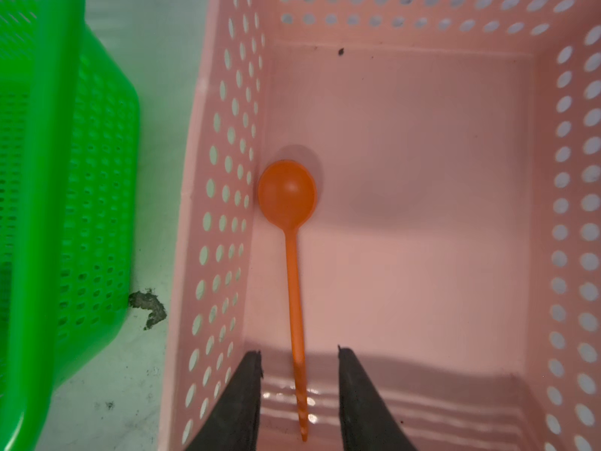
Find which of the point at (476,176) and the point at (225,24) lies farther from the camera. Reply in plain English. I think the point at (476,176).
Along the viewing direction, how far away is the spoon at (286,191)? Reply in plain English. The depth is 169 millimetres.
How far would I have to move to get from the point at (370,180) to the pink basket at (583,195) in a straight line? Reply in plain English. ~116 millimetres
What's the depth to the point at (403,128)? Reply in plain English. Roughly 182 millimetres from the viewpoint.
